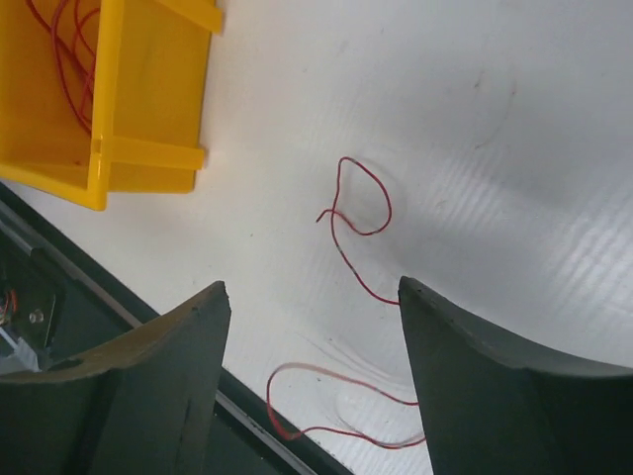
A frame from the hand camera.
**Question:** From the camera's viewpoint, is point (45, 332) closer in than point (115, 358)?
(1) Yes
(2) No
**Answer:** (2)

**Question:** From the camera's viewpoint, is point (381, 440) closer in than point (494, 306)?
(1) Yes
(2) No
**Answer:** (2)

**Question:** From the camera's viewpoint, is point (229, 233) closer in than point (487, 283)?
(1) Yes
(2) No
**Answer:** (2)

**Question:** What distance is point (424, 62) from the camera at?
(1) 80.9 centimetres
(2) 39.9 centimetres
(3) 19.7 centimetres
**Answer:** (3)

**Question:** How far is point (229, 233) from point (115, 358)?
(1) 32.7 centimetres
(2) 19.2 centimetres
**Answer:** (2)

